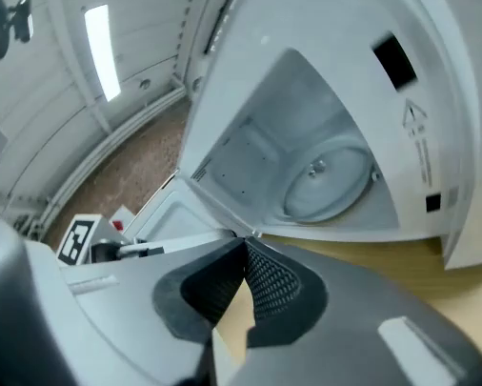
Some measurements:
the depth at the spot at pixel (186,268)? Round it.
0.07 m

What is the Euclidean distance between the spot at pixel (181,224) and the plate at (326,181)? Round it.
0.28 m

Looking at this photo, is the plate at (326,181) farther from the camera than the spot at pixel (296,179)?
nope

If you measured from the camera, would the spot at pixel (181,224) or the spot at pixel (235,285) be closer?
the spot at pixel (235,285)

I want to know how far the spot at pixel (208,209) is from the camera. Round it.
0.30 m

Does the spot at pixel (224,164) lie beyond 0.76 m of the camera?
nope

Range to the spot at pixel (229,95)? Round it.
0.08 m

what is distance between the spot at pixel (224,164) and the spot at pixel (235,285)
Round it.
0.27 m

